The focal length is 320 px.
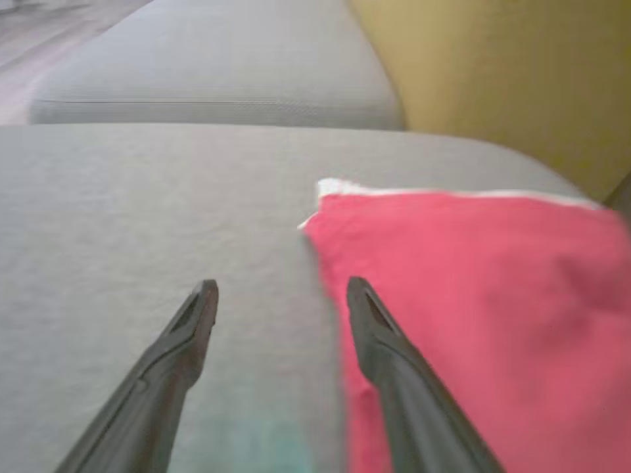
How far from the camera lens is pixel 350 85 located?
488mm

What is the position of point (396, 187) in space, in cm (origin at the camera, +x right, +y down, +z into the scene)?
(5.9, -3.6, 25.1)

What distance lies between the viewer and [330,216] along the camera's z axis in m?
0.18

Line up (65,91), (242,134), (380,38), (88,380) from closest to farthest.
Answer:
(88,380), (242,134), (65,91), (380,38)

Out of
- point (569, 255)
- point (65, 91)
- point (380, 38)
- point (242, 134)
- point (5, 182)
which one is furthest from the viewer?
point (380, 38)

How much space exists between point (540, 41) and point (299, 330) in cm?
41.2

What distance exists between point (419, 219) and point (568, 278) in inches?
3.00

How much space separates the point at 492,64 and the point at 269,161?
0.994 feet

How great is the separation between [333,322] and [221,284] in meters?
0.06

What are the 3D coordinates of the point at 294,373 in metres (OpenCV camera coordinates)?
(-0.009, 0.059, 0.135)

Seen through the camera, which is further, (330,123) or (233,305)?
(330,123)

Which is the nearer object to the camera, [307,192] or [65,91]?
[307,192]

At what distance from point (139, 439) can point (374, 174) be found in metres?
0.24

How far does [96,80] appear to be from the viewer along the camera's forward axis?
435 millimetres

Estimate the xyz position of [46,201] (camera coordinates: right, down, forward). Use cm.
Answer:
(-17.3, -2.4, 19.0)

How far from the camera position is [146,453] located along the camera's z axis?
0.176 feet

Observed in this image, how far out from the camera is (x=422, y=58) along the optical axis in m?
0.48

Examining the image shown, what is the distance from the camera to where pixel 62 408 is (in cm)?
11.0

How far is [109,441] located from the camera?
5.3 cm

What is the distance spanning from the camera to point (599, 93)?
1.340 feet

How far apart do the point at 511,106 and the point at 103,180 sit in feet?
1.46

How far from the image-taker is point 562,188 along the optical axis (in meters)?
0.32

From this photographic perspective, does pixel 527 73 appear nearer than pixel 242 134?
No
